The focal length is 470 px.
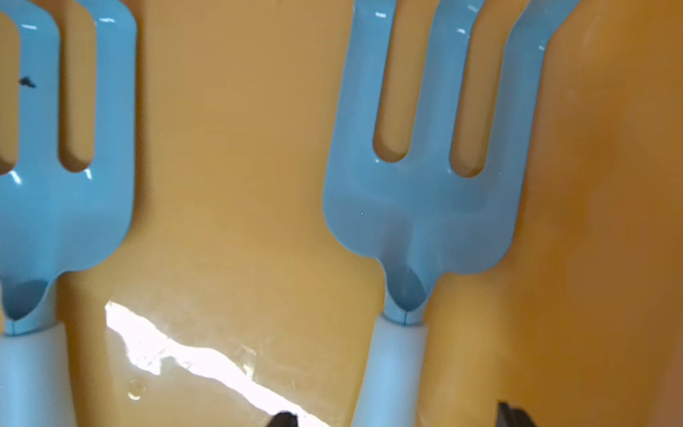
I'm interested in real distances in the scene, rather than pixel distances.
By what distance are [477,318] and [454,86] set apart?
75mm

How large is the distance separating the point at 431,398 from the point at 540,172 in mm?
82

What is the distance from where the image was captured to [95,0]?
0.511 feet

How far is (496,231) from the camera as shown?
0.497 ft

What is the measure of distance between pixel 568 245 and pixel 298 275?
8.9 cm

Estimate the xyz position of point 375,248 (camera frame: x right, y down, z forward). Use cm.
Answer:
(1.2, 1.0, 15.6)

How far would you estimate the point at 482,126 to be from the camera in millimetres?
151

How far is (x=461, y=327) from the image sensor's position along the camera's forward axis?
0.530ft

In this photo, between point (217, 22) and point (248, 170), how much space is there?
1.85 inches

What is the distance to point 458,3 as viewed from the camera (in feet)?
0.476

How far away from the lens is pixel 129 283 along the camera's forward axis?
17.1 centimetres

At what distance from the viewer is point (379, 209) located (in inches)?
6.04

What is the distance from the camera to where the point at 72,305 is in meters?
0.174

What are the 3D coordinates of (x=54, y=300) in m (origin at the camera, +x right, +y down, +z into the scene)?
(-0.093, 0.026, 0.171)

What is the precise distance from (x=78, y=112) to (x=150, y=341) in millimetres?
75

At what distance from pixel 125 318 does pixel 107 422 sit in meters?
0.034

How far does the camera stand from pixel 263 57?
6.20 inches

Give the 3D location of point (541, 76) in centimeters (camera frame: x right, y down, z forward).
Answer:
(6.7, -4.3, 14.6)
